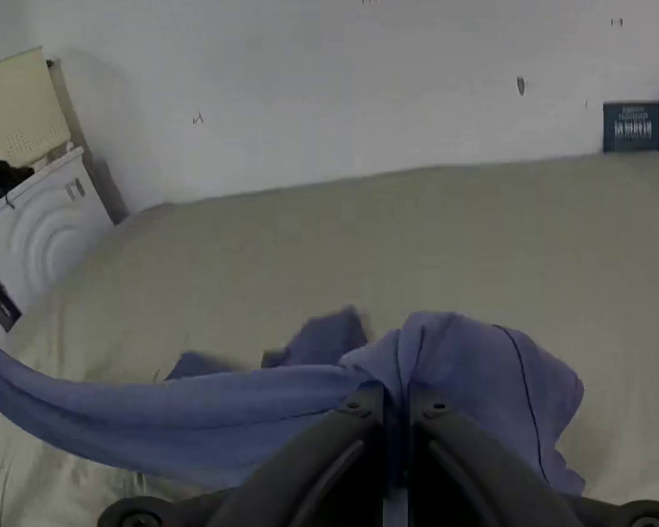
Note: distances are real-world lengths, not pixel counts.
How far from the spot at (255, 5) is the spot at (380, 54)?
About 0.40 m.

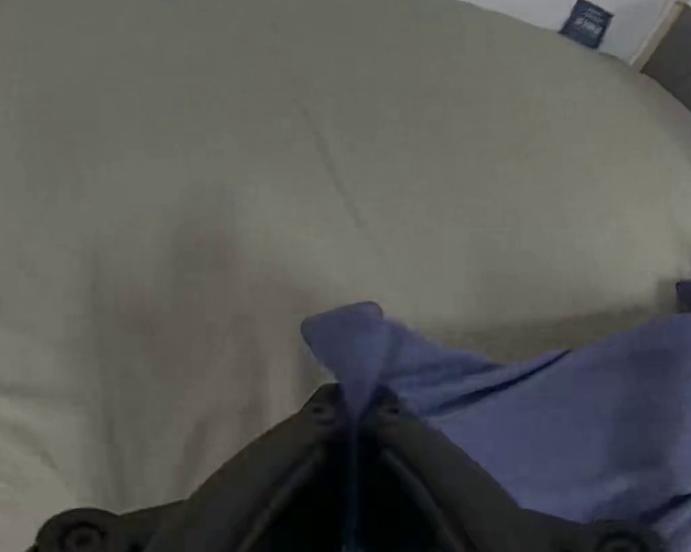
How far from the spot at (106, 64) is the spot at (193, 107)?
About 0.15 m.

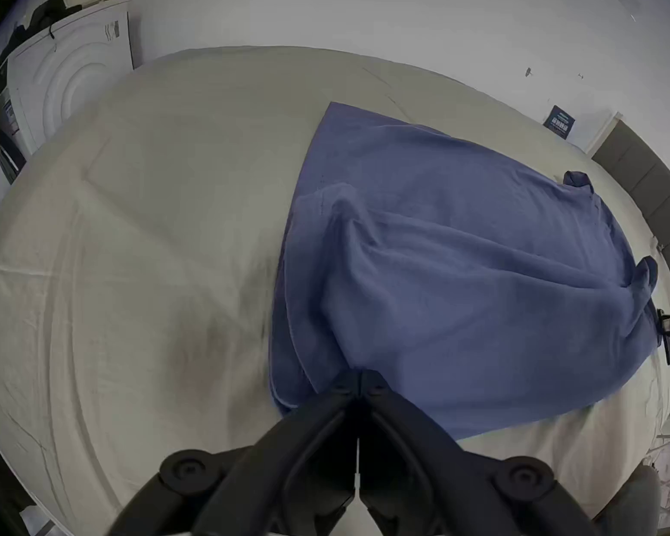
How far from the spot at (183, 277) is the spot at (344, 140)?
About 0.20 m.

